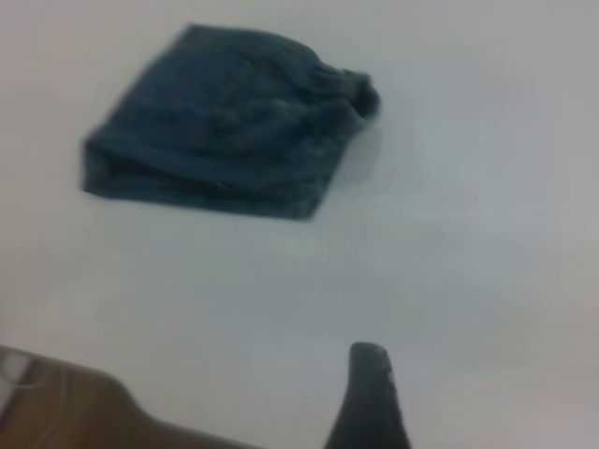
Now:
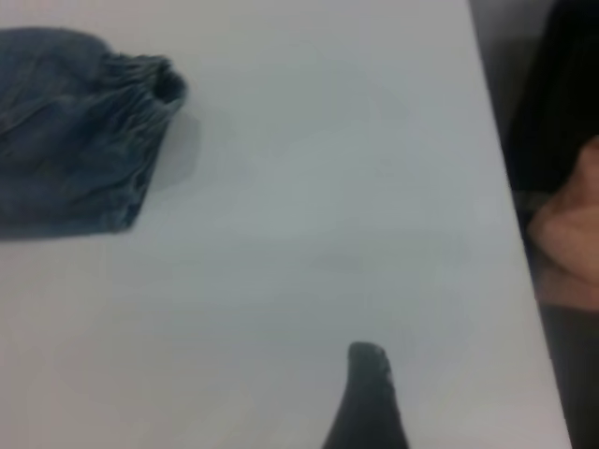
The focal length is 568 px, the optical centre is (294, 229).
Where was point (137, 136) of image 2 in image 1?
[334, 143]
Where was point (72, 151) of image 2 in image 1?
[279, 148]
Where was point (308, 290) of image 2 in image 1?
[460, 305]
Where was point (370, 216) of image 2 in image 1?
[531, 249]
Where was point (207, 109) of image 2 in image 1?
[390, 124]
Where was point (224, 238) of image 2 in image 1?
[389, 243]
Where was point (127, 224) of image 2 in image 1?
[308, 214]
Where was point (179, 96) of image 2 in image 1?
[373, 111]
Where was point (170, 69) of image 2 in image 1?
[369, 87]
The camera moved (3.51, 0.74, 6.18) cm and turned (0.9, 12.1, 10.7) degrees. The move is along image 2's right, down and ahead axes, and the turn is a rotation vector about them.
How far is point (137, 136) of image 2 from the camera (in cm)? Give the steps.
Same point in image 1: (334, 143)
Lens distortion: small
With the camera's turn undone = (334, 143) rotated by (-0.9, -12.1, -10.7) degrees = (198, 157)
Disparity in x = 198 - 137 = 61 px
Pixels from centre = 198 - 294 = -96 px
Depth = (focal length * move right - pixels from centre * move ahead) / disparity = (568 * 3.51 - (-96) * 6.18) / 61 = (1993.68 - (-593.28)) / 61 = 2586.96 / 61 = 42.4 cm
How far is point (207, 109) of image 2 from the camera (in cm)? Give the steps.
Same point in image 1: (390, 124)
Lens distortion: small
With the camera's turn undone = (390, 124) rotated by (-0.9, -12.1, -10.7) degrees = (250, 129)
Disparity in x = 250 - 207 = 43 px
Pixels from centre = 250 - 294 = -44 px
Depth = (focal length * move right - pixels from centre * move ahead) / disparity = (568 * 3.51 - (-44) * 6.18) / 43 = (1993.68 - (-271.92)) / 43 = 2265.6 / 43 = 52.7 cm
